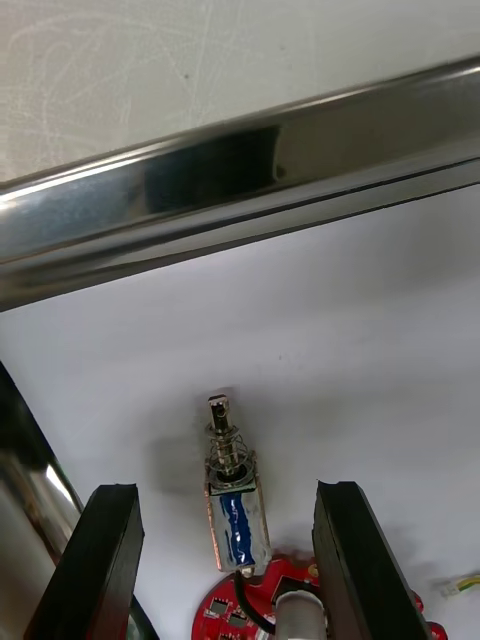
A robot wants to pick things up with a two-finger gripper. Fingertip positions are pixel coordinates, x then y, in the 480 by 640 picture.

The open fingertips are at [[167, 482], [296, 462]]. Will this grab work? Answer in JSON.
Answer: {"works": true}

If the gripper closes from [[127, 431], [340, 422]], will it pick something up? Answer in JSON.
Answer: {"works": false, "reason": "slips"}

